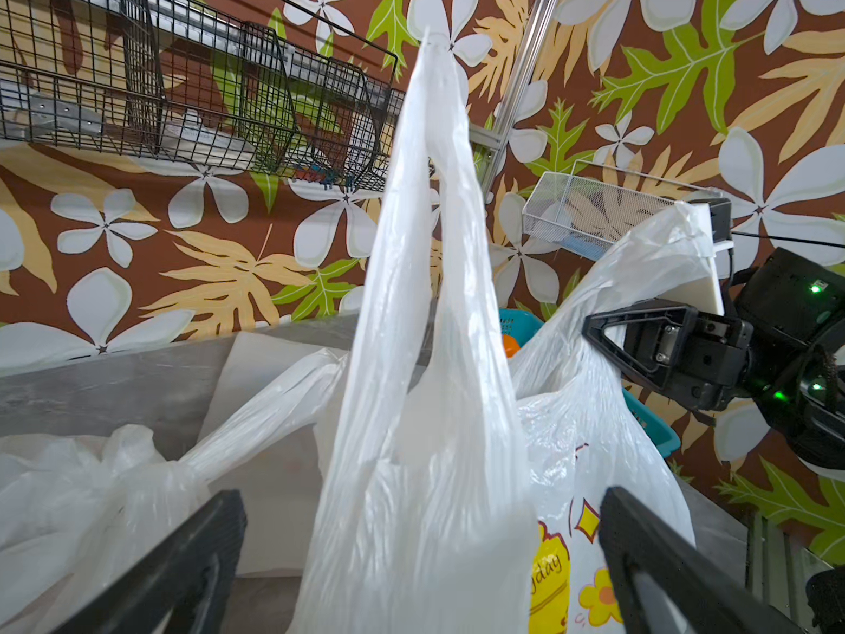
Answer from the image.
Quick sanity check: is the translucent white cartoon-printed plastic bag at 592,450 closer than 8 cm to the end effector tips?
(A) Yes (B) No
(B) No
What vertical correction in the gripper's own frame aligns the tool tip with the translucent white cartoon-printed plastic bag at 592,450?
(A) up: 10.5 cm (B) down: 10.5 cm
(B) down: 10.5 cm
